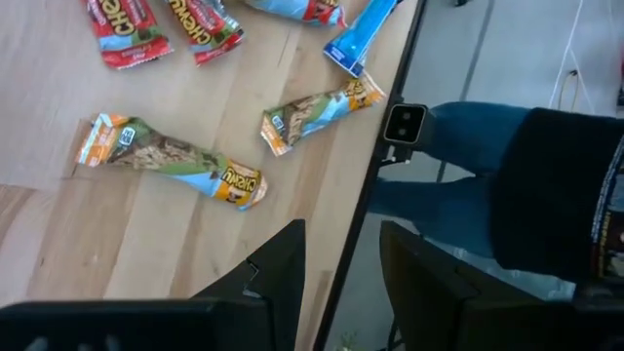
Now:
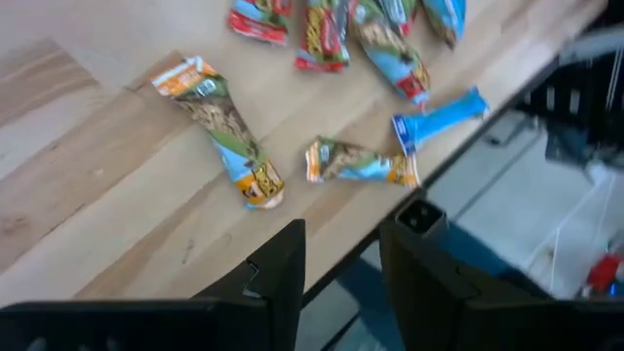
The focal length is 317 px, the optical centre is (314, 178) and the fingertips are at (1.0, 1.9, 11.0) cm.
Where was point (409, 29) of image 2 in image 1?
out of view
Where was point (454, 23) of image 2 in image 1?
out of view
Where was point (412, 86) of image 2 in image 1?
[320, 9]
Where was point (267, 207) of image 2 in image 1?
[258, 199]
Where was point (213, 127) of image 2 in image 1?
[158, 165]
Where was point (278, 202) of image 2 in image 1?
[265, 190]
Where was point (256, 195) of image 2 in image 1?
[241, 196]
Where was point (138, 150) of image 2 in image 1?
[114, 220]
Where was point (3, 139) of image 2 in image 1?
out of view
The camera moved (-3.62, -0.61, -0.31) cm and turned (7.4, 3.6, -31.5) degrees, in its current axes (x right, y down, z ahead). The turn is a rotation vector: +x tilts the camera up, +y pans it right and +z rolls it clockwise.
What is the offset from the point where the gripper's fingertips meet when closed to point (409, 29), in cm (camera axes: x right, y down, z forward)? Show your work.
Match in image 1: out of view, so can't triangulate
Estimated depth ≈ 28.2 cm
Right of the camera ≈ 8.6 cm
Down from the camera ≈ -13.4 cm
From the fingertips = (right, down, depth) - fingertips = (8.6, -13.4, 28.2) - (1.0, 1.9, 11.0) = (7.6, -15.3, 17.2) cm
If I closed now, would that point be between the fingertips? no
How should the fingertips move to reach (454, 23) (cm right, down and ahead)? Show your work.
Match in image 1: out of view, so can't triangulate
Estimated depth ≈ 27.5 cm
Right of the camera ≈ 12.3 cm
Down from the camera ≈ -13.6 cm
From the fingertips = (right, down, depth) - fingertips = (12.3, -13.6, 27.5) - (1.0, 1.9, 11.0) = (11.3, -15.5, 16.5) cm
If I closed now, would that point be between the fingertips? no
